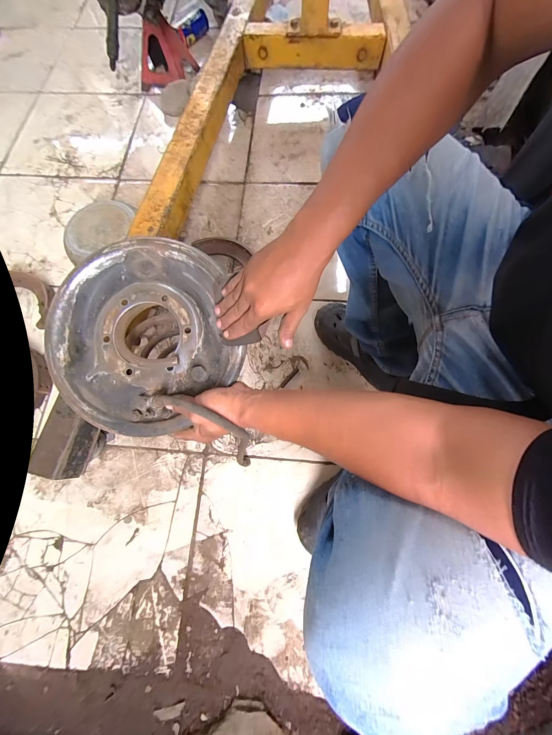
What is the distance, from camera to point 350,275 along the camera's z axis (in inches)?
19.35

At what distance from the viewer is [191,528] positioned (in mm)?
574

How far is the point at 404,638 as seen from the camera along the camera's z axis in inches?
6.10

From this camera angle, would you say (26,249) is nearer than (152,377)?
No

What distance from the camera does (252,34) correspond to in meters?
0.791

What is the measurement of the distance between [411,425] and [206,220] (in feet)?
2.679

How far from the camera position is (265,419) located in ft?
1.031

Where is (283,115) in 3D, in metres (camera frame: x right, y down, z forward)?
(0.026, -0.908, 0.996)

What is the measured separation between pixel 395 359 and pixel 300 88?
44.00 inches

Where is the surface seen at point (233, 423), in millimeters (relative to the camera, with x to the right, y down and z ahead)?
(-52, 69, 340)

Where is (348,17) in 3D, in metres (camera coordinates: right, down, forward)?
(0.295, -1.415, 1.117)

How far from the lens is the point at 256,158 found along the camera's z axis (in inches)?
35.26

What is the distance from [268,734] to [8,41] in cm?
215.4

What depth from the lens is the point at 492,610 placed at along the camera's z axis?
0.164m

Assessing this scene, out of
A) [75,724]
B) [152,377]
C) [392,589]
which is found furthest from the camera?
[75,724]

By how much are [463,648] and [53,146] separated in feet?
4.555

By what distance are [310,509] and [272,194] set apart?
875 mm

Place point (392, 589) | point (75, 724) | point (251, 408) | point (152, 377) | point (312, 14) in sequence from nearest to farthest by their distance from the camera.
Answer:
point (392, 589) → point (251, 408) → point (152, 377) → point (75, 724) → point (312, 14)

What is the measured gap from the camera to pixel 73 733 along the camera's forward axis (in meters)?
0.473

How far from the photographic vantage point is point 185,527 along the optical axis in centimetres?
57.5

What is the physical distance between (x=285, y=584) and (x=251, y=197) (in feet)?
3.272

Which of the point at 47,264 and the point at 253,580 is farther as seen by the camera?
the point at 47,264

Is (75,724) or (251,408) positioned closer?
(251,408)
